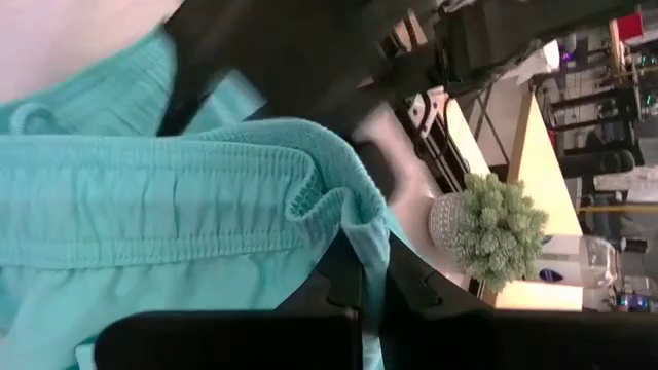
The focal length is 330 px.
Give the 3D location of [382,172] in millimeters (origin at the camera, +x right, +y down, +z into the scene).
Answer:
(69, -19, 449)

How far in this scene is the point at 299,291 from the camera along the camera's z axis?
0.211 ft

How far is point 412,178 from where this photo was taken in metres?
0.50

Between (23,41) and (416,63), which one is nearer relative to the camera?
(23,41)

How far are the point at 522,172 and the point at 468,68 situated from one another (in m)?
0.56

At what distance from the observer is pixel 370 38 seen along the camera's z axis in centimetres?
15.6

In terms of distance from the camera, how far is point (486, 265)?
42.4 cm

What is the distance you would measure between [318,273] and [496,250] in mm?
406

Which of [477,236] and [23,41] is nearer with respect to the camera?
[23,41]

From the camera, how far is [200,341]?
0.04 metres

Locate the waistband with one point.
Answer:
(355,210)

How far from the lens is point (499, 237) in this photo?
412 mm

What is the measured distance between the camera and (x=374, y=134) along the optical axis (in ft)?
1.46

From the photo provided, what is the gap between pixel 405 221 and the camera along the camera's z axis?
48.1 centimetres

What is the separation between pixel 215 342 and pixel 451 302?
0.140ft

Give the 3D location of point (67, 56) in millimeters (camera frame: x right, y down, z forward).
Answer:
(-170, -84, 213)

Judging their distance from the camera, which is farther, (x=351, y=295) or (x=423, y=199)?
(x=423, y=199)

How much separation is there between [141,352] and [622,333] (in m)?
0.05
